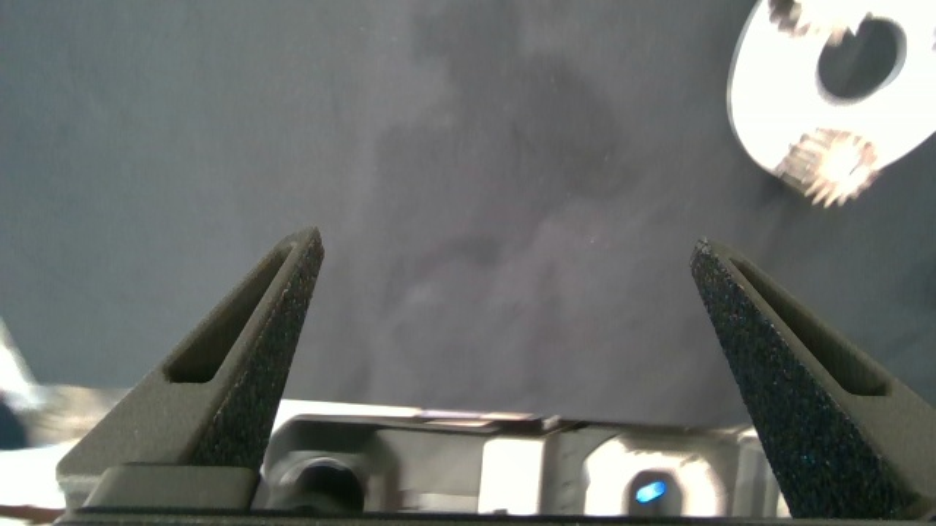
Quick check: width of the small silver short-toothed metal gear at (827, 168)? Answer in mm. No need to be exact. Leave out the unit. 44
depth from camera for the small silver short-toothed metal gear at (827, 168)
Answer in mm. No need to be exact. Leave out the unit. 280
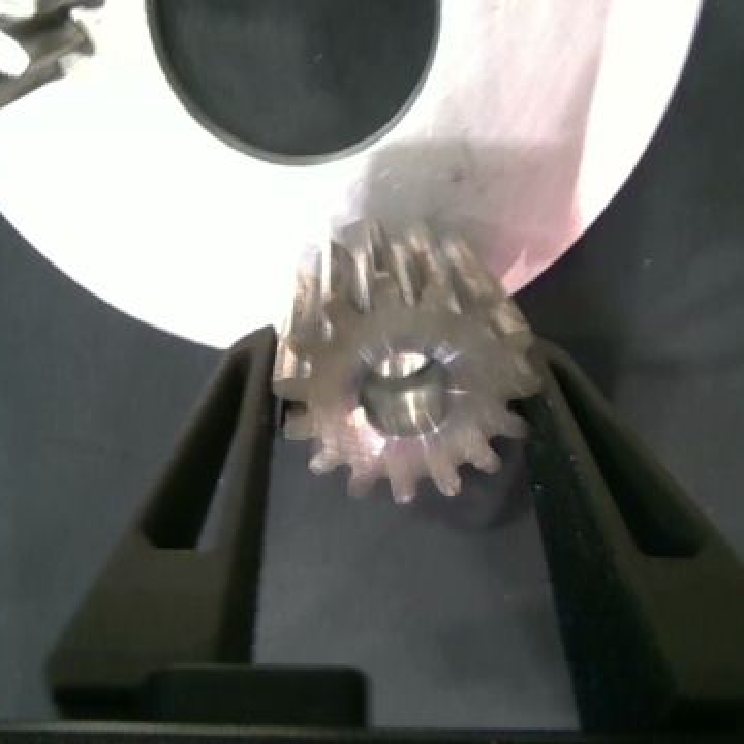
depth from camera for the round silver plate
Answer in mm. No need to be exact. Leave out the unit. 139
